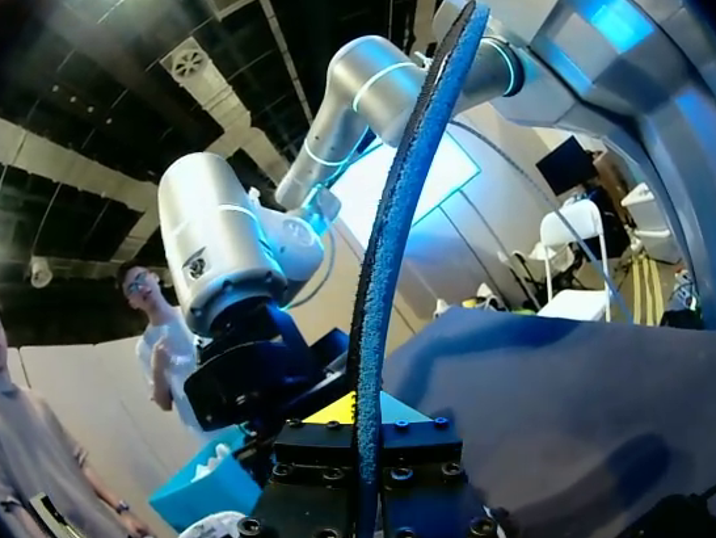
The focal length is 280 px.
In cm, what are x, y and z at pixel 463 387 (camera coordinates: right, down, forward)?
(18.2, 20.3, 42.3)

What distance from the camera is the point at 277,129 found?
14.316ft

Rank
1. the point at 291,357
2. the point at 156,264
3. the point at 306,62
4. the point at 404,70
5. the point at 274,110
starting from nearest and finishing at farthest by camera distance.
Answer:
the point at 291,357, the point at 404,70, the point at 306,62, the point at 274,110, the point at 156,264

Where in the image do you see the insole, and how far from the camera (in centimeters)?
(391, 256), 6.7 centimeters

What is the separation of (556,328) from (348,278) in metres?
2.105

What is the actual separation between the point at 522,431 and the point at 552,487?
0.328ft

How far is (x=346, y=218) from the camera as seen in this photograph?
2.166m

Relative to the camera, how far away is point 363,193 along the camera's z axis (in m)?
2.010

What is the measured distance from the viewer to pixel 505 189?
210.8 cm

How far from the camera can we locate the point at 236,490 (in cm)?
34.3

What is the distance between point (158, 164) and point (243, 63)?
1.952 m

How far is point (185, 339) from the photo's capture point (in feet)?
3.294

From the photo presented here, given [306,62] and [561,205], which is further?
[306,62]

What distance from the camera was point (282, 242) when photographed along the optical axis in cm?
30.1

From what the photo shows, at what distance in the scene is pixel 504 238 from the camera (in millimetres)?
2102

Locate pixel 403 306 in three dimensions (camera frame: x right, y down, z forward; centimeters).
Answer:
(37.8, 31.2, 228.7)

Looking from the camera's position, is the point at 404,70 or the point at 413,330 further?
the point at 413,330

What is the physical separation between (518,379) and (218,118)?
4.563 m
